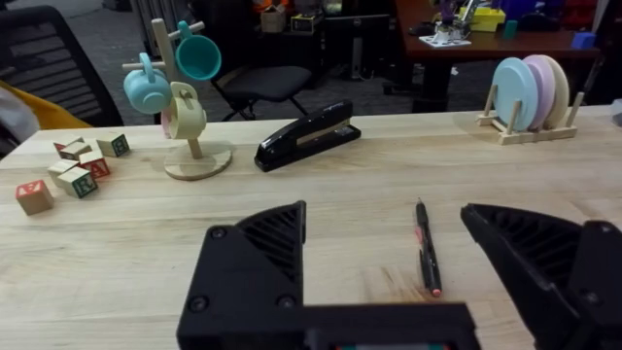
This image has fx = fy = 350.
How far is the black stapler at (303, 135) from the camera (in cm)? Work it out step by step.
True span ≈ 5.9 cm
Edges: (298, 119), (311, 155)
Apparent span = √((311 - 298)² + (155 - 119)²) = 38 px
Depth = focal length · true span / apparent span = 350 · 5.9 / 38 = 54.3 cm
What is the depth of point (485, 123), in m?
0.619
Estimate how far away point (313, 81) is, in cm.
321.0
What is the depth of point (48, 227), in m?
0.448
